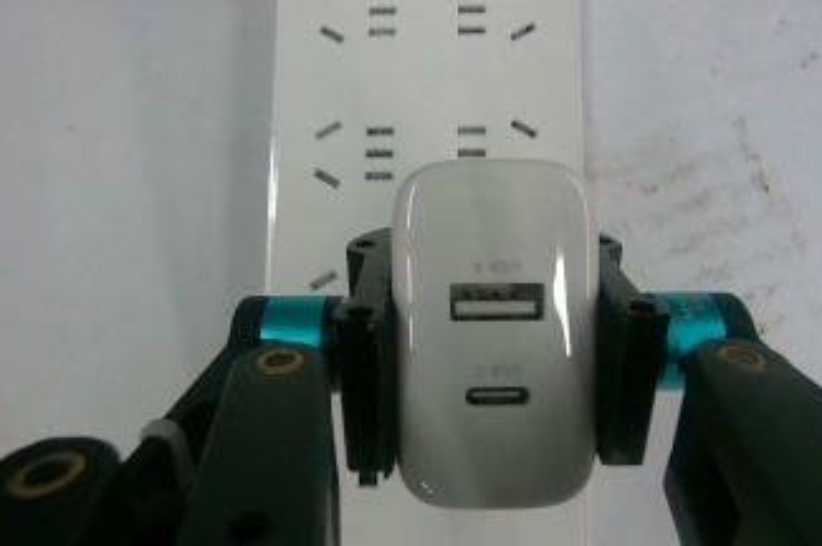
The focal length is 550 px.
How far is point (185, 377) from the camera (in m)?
0.18
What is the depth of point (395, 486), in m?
0.14
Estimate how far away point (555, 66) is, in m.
0.15
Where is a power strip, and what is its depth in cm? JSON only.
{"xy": [421, 82], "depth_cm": 15.3}
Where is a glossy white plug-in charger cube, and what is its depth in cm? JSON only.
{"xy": [496, 233], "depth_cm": 9.2}
